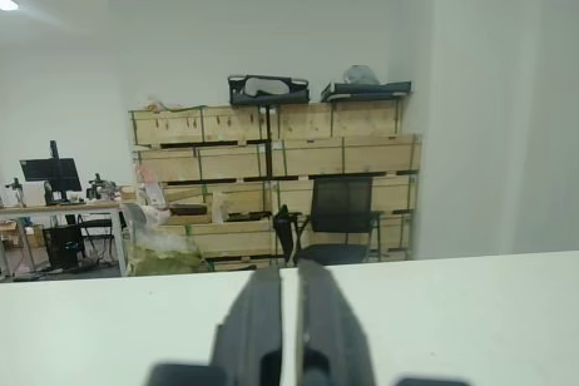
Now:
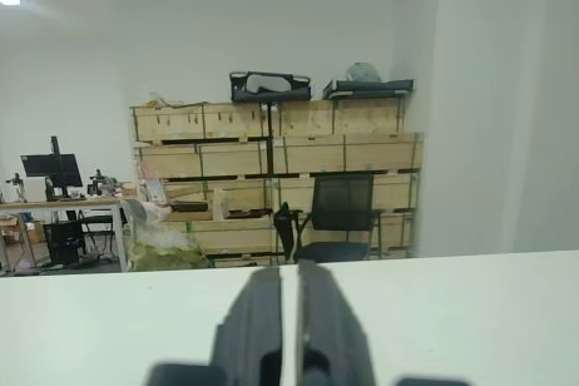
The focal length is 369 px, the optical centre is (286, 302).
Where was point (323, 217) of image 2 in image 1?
[323, 219]
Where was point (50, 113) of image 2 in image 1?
[49, 117]
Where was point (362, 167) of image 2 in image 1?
[361, 169]
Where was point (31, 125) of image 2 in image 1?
[30, 130]
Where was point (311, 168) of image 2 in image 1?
[310, 170]
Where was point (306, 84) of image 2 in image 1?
[304, 87]
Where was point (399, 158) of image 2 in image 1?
[397, 160]
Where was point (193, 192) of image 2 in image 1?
[192, 195]
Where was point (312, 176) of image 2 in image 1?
[311, 178]
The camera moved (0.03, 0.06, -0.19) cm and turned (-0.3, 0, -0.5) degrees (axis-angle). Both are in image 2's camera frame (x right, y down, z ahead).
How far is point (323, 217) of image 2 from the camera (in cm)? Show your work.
Match in image 1: (323, 219)
Lens distortion: small
Corrected for the turn = (323, 219) rotated by (0.3, 0, 0.5) degrees = (324, 217)
Disparity in x = 324 - 323 = 1 px, too small to triangulate
Estimated depth ≈ 246.0 cm
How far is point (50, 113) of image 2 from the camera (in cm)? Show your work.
Match in image 1: (49, 117)
Lens distortion: small
Corrected for the turn = (49, 117) rotated by (0.3, 0, 0.5) degrees = (50, 113)
Disparity in x = 50 - 50 = 0 px, too small to triangulate
Estimated depth ≈ 449.5 cm
